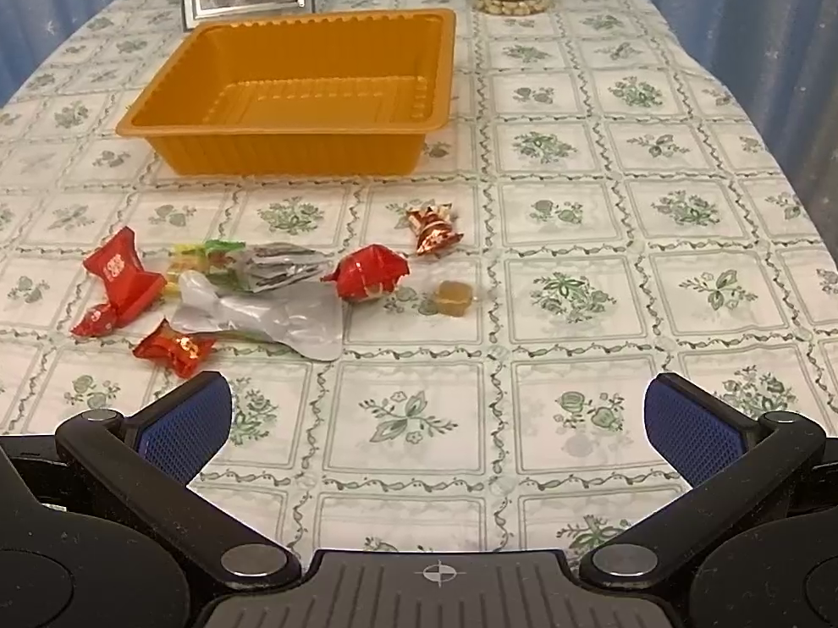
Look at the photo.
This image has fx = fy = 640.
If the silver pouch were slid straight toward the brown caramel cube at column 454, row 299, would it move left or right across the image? right
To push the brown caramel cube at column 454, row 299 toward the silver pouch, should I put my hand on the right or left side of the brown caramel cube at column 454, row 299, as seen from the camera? right
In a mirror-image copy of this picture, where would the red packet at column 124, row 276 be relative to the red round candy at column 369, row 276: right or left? right
